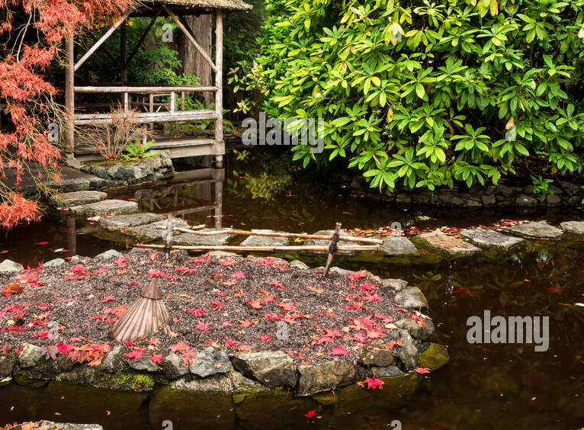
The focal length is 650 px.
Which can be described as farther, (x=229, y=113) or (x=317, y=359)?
(x=229, y=113)

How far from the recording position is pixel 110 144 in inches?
433

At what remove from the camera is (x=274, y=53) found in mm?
11643

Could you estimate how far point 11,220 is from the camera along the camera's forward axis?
7.37 meters

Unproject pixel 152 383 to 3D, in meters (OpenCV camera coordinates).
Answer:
(-0.84, 1.02, 4.01)

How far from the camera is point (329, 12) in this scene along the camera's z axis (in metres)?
9.53

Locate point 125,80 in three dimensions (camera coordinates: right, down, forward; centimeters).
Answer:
(-373, -301, 1435)

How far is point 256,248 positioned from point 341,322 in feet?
3.99

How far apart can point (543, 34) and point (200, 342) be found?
19.0ft

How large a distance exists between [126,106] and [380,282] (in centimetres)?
725

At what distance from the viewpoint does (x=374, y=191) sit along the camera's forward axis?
9894 mm

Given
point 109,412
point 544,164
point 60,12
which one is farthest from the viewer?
point 544,164

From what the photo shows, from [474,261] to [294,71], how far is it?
13.6 feet

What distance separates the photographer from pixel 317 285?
17.5 ft

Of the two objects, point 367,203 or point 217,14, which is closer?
point 367,203

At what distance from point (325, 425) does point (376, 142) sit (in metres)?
5.40

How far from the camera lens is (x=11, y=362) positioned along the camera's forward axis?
4135 mm

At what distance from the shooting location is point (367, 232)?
7.50 metres

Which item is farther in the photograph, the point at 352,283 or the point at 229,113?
the point at 229,113

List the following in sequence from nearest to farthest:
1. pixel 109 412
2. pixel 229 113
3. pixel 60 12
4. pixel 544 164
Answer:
1. pixel 109 412
2. pixel 60 12
3. pixel 544 164
4. pixel 229 113

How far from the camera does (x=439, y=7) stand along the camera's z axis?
310 inches

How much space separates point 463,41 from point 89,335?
5.67 meters

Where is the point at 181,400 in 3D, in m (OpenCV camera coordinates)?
(-0.64, 1.08, 3.88)
